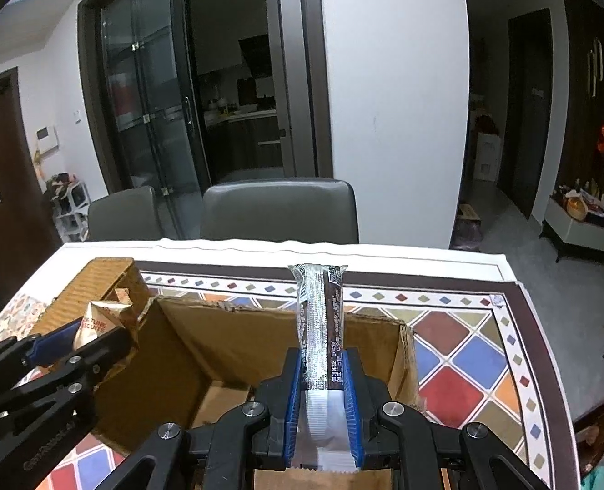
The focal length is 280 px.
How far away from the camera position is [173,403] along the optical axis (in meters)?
0.246

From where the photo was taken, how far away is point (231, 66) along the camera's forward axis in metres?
2.910

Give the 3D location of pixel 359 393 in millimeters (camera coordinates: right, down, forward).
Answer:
(18, 48, 80)

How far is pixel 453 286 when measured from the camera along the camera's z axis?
0.418m

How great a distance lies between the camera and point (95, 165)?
1.536 meters

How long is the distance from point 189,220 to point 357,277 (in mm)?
1593

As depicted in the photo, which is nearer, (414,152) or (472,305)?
(472,305)

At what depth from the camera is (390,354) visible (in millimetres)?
209

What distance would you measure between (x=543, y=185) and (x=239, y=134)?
3.269 meters

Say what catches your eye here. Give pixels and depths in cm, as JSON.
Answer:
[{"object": "open cardboard box", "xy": [190, 358], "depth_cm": 28.6}, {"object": "dark wafer bar", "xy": [319, 321], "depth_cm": 11.9}]

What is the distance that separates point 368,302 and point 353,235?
0.623 feet

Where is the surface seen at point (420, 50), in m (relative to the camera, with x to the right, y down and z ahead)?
(0.447, -0.804, 0.855)

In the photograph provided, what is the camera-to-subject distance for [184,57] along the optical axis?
3.739ft

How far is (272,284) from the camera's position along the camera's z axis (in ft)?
1.570

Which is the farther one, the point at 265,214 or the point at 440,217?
the point at 440,217

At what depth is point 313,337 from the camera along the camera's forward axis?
114 millimetres

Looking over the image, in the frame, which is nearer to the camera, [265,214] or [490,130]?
[265,214]

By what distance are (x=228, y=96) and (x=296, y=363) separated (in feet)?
12.950
